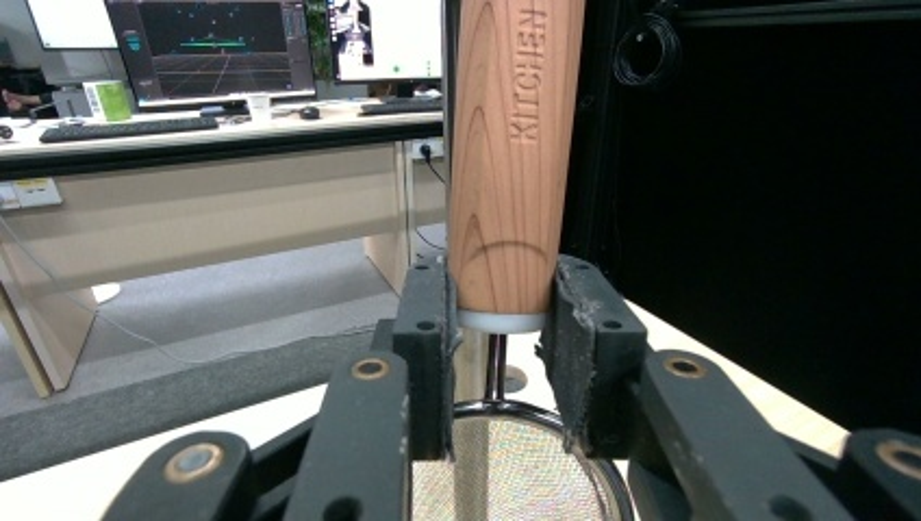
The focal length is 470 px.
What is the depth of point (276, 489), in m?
0.064
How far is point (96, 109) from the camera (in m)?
1.520
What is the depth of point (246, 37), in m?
1.599
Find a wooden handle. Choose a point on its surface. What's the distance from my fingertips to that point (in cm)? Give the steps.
Where the fingertips would meet: at (503, 287), depth ~ 11.2 cm
Wooden handle: at (520, 46), depth ~ 8.8 cm
Ahead = object depth - fingertip depth = 8.8 - 11.2 = -2.4 cm
Right of the fingertips ~ 0.1 cm
Down from the fingertips ~ -4.7 cm
Distance = sqrt(ahead**2 + right**2 + down**2) = sqrt((-2.4)**2 + 0.1**2 + (-4.7)**2) = 5.3 cm
